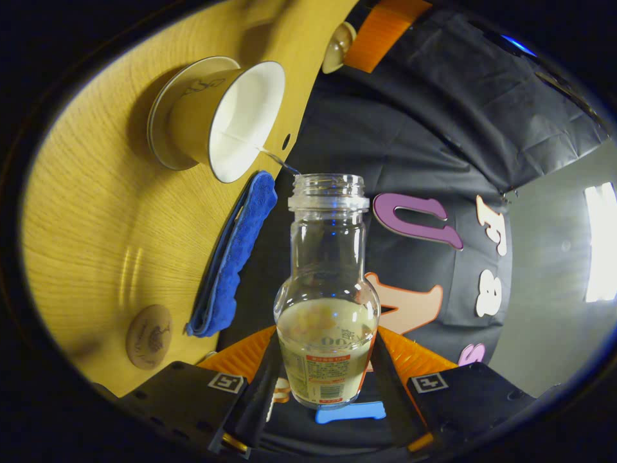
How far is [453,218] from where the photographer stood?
71.9cm

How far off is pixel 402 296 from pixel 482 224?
652 mm

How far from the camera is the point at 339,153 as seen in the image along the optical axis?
0.764 metres

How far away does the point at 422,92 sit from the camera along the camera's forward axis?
59.4 cm

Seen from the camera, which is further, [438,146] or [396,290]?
[438,146]

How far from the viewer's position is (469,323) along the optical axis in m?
0.573

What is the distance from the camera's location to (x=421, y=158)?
804 millimetres

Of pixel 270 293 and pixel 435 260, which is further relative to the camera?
pixel 435 260

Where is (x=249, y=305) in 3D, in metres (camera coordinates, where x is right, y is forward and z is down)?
(-0.168, 0.521, 0.228)

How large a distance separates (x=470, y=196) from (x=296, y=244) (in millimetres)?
1106

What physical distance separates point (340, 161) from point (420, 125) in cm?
50.8

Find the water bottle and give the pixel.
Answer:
(327, 290)

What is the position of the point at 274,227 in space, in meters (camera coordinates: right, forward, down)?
(-0.106, 0.625, -0.015)

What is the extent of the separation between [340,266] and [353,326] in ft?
0.120

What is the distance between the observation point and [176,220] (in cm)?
19.3

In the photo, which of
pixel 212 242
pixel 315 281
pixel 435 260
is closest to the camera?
pixel 315 281

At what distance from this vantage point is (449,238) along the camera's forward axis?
64.3 centimetres

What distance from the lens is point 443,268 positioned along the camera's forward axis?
24.95 inches
